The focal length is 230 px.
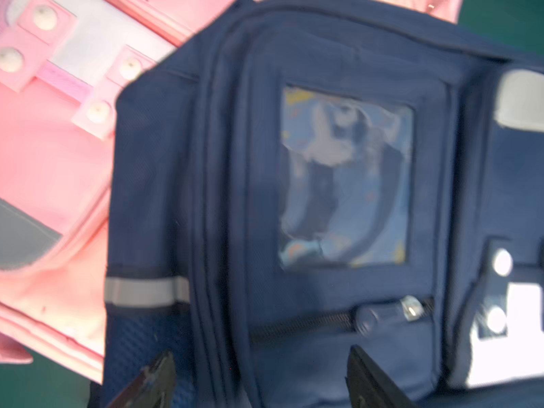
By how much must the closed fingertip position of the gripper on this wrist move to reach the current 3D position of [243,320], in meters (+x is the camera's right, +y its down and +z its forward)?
(-0.009, -0.002, 0.010)

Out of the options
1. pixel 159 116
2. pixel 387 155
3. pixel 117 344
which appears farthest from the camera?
pixel 387 155

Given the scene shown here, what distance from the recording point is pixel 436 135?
14.0 cm

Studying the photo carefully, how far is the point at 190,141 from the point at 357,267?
0.351 feet

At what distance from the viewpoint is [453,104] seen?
0.14 m

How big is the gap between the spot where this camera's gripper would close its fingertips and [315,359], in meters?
0.04

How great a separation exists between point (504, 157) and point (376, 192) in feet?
0.27

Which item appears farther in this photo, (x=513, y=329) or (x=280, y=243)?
(x=513, y=329)

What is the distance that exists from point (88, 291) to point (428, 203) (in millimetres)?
207

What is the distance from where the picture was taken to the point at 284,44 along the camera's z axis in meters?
0.12

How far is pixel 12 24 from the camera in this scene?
0.13 metres

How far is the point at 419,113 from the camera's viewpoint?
138 mm

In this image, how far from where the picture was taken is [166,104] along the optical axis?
0.371 feet

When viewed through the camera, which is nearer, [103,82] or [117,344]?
[117,344]

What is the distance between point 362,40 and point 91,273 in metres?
0.20

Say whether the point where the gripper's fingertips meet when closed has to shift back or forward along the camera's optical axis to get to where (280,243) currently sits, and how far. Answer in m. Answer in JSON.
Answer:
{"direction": "forward", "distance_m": 0.023}

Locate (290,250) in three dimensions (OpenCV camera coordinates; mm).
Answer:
(10, 23, 119)

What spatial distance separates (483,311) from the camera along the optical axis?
137 mm

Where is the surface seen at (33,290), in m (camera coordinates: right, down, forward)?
(-0.140, 0.047, 0.125)

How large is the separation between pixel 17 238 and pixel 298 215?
0.506ft

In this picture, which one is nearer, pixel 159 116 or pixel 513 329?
pixel 159 116

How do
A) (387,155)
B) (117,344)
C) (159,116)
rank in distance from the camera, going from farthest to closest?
(387,155), (159,116), (117,344)

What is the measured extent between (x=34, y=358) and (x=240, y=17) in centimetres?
23.7

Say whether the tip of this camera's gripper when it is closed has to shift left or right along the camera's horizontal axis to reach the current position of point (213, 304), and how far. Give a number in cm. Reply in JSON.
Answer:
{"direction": "left", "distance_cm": 2.3}

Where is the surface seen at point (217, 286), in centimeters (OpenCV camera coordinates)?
(-2.6, 3.7, 10.5)

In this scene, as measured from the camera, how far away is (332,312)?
0.12 m

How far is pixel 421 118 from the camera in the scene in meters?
0.14
